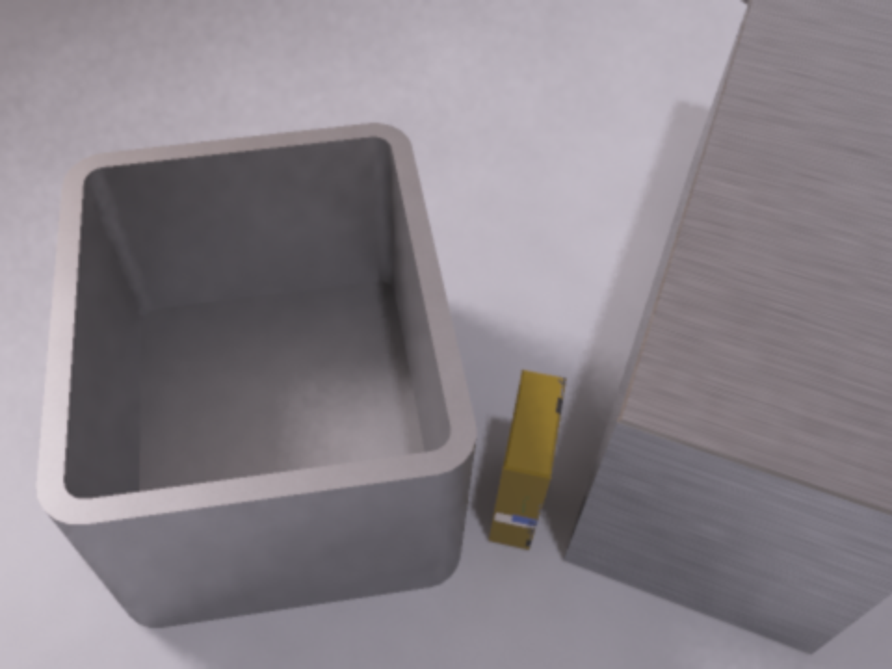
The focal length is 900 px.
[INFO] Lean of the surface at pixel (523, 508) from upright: 0°
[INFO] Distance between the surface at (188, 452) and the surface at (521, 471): 114 millimetres
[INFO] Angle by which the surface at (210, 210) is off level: 90°
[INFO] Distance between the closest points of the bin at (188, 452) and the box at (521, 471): 9 millimetres
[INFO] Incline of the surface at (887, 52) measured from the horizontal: 0°
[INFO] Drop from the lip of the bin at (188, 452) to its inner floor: 71 millimetres
